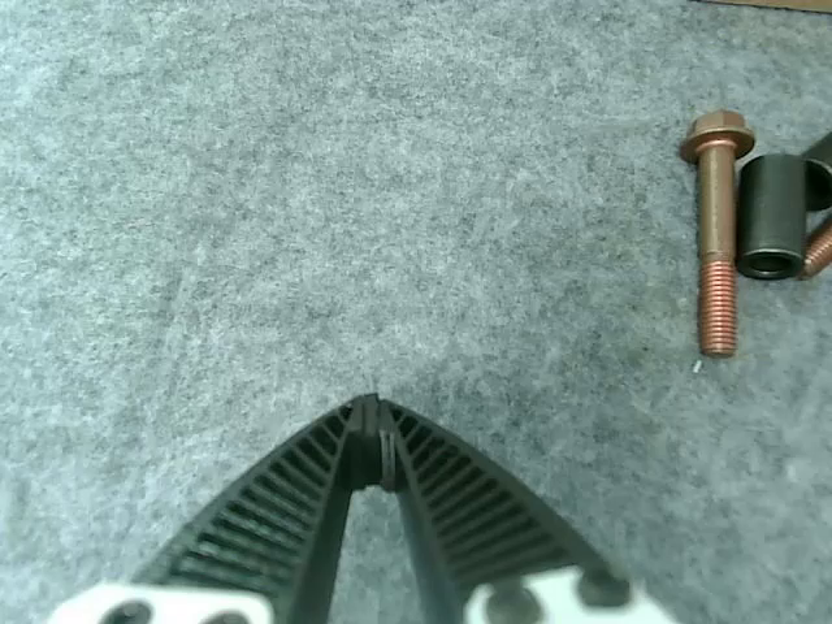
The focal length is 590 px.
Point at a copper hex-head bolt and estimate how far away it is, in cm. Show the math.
Position in the image: (720, 139)
Opposite edges: (699, 344), (720, 111)
Span in pixels = √((720 − 699)² + (344 − 111)²) = 234 px
Actual span ≈ 7.2 cm
Distance from the camera = focal length × actual span / span in pixels = 590 × 7.2 / 234 = 18.2 cm
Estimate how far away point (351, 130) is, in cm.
19.0
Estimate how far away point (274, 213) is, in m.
0.18
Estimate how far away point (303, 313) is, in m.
0.17
